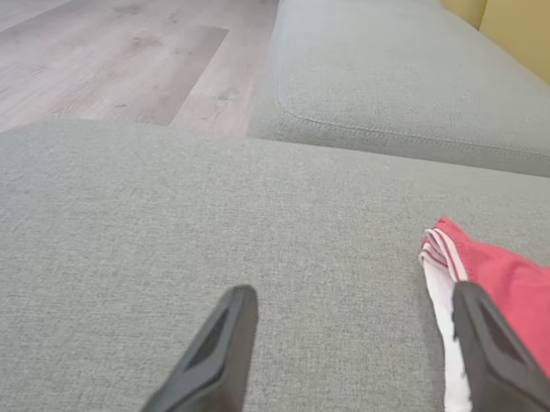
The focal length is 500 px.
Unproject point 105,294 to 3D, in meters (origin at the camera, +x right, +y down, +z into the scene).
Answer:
(-0.090, 0.048, 0.277)

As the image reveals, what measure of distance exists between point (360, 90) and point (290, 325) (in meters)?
0.506

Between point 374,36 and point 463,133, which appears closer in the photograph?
point 463,133

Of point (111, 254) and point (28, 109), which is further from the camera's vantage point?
point (28, 109)

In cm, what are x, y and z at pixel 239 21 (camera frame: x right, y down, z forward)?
(-16.7, -90.9, 259.0)

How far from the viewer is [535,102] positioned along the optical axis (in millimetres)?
757

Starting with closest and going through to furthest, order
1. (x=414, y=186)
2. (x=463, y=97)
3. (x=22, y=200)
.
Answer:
(x=22, y=200) < (x=414, y=186) < (x=463, y=97)

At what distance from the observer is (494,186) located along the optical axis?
17.00 inches

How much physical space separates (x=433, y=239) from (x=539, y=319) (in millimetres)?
78

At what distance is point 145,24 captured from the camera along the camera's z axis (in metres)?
2.294

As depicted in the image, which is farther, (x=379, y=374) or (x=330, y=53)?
(x=330, y=53)

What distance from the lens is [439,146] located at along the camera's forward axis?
2.112ft

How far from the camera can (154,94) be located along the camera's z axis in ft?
5.277

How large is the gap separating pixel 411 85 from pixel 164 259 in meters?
0.548

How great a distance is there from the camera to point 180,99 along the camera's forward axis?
1587 millimetres

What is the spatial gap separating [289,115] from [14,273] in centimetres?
44.2

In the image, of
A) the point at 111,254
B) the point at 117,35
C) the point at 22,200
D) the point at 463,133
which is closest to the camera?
the point at 111,254

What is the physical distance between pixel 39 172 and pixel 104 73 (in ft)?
4.653

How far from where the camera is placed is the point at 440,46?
38.01 inches

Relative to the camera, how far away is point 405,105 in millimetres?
679

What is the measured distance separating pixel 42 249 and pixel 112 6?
249.9cm

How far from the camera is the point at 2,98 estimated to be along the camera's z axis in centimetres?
145.7

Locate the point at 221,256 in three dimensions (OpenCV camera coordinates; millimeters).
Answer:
(-32, 31, 308)
